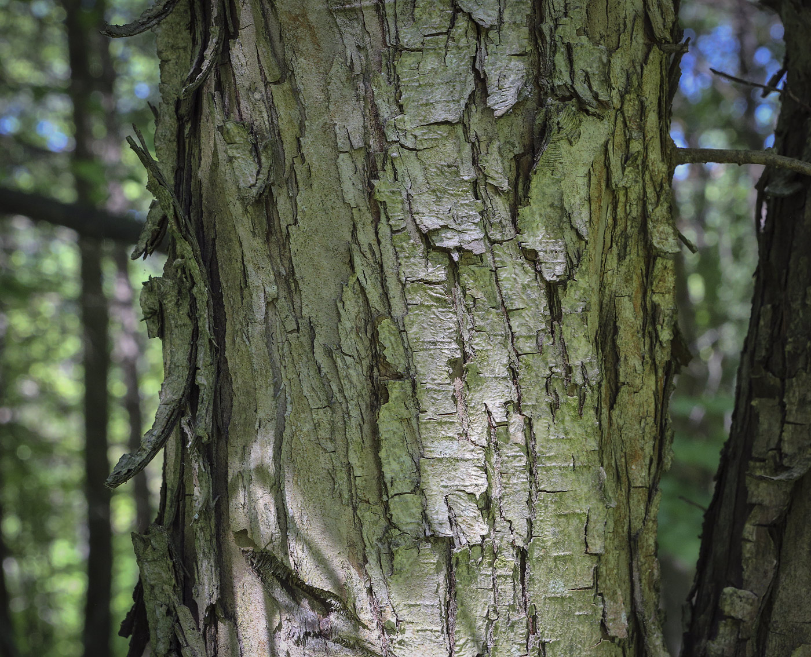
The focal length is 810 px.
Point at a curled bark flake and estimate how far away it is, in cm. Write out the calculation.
Pixel: (192, 279)
Edges: (134, 126), (207, 440)
Apparent span = √((207 − 134)² + (440 − 126)²) = 322 px
Physical span ≈ 25.0 cm
Depth = focal length × physical span / apparent span = 810 × 25.0 / 322 = 62.9 cm
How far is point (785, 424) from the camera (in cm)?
67.3
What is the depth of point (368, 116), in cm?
60.2
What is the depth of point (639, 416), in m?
0.638
